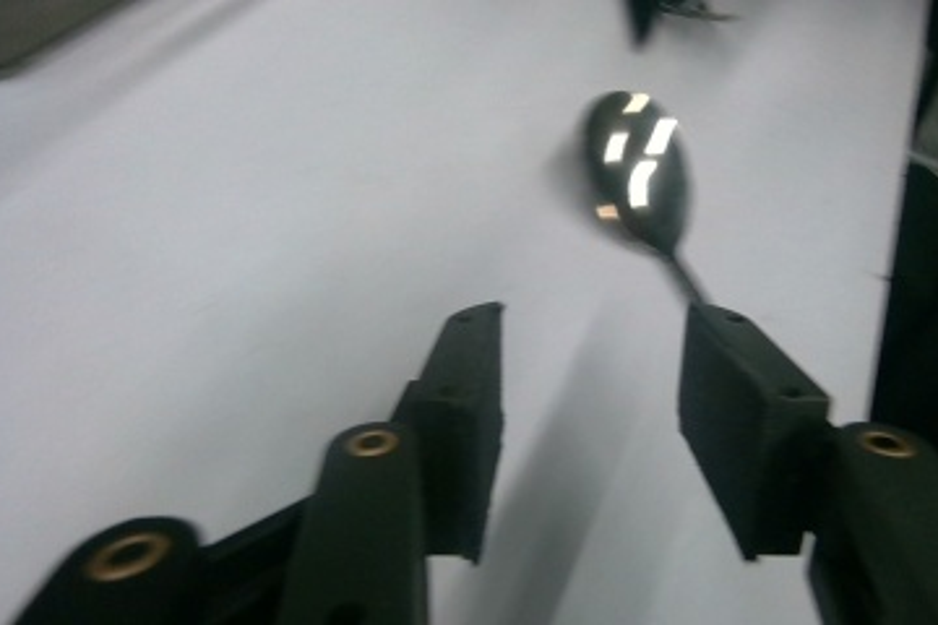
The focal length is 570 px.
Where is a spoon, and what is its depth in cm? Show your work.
Location: (631, 147)
Edge pixels: (598, 208), (685, 193)
Size in the image = √((685 - 598)² + (208 - 193)²) = 88 px
Actual size ≈ 2.7 cm
Depth = focal length × actual size / size in the image = 570 × 2.7 / 88 = 17.5 cm
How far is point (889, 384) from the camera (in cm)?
25.0
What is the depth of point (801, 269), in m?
0.170
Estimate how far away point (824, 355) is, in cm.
15.6
